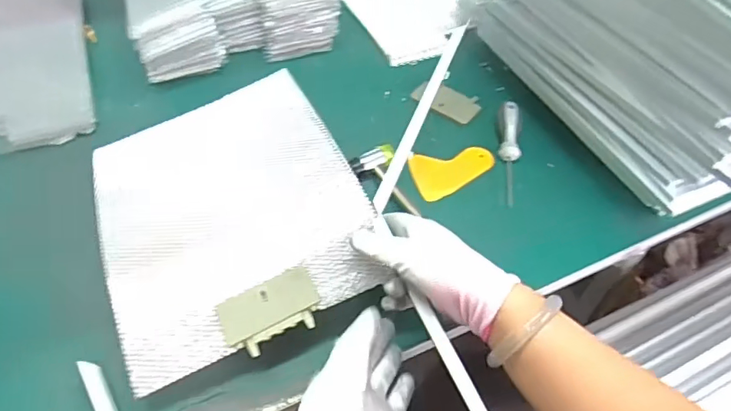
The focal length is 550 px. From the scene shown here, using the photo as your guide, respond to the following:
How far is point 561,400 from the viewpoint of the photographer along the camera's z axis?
0.409 m

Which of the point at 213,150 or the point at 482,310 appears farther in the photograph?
the point at 213,150

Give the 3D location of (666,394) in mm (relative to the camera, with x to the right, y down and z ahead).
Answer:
(214, 134, 387)

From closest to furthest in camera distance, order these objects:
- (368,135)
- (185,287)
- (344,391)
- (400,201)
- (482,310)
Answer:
(344,391)
(482,310)
(185,287)
(400,201)
(368,135)

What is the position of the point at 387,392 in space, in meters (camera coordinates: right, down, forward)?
(0.018, 0.152, 0.444)

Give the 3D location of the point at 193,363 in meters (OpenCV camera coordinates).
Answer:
(-0.145, 0.134, 0.462)

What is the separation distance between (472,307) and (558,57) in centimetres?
32.1

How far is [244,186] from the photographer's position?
564mm

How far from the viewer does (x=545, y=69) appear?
62.2cm

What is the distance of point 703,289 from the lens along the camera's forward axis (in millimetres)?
802

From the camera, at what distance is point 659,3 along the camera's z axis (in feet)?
1.500

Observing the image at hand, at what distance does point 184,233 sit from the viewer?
533mm

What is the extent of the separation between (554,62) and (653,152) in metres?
0.148

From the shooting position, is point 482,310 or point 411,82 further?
point 411,82

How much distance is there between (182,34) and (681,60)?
534mm

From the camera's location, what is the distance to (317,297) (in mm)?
482

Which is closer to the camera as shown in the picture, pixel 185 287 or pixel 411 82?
pixel 185 287

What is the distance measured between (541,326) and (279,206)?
26.9cm

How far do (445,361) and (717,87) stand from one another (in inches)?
12.48

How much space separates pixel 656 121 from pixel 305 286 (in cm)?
36.6

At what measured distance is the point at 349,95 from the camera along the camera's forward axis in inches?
29.76

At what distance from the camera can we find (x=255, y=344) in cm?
46.4

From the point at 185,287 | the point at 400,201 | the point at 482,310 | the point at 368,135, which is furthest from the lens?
the point at 368,135
